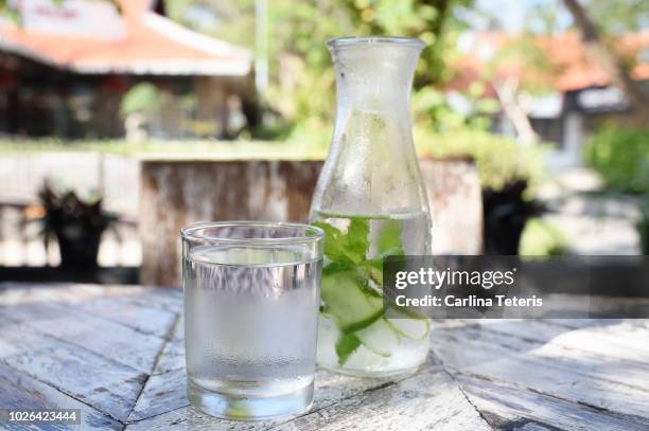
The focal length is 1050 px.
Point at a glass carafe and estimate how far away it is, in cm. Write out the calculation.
Pixel: (370, 209)
Edges: (364, 374), (373, 37)
Size in the image = √((373 - 364)² + (374 - 37)²) = 337 px
True size ≈ 20.0 cm
Depth = focal length · true size / size in the image = 1050 · 20.0 / 337 = 62.3 cm
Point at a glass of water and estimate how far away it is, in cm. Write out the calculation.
Pixel: (251, 317)
Edges: (249, 418), (253, 221)
Size in the image = √((253 - 249)² + (418 - 221)²) = 197 px
True size ≈ 10.3 cm
Depth = focal length · true size / size in the image = 1050 · 10.3 / 197 = 54.9 cm
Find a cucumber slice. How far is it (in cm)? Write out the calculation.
Pixel: (349, 301)
Edges: (325, 274), (370, 324)
Size in the image = √((370 - 325)² + (324 - 274)²) = 67 px
True size ≈ 3.9 cm
Depth = focal length · true size / size in the image = 1050 · 3.9 / 67 = 61.1 cm
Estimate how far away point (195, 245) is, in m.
0.549
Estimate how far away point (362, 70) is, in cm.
62.0
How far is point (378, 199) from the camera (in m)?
0.622
